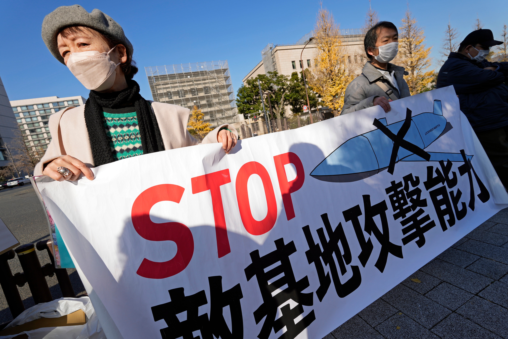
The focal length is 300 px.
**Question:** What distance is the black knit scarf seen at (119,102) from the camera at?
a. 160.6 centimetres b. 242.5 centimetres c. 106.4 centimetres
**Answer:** c

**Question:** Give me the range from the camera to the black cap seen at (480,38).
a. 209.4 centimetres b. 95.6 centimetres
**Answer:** a

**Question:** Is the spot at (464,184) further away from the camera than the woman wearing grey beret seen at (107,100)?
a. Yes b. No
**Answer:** a

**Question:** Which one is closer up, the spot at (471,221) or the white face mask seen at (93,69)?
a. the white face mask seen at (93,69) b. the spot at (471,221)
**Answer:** a

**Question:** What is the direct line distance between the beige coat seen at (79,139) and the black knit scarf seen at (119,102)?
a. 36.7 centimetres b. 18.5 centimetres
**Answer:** b

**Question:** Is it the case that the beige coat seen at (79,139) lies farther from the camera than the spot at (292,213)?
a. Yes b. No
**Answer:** b

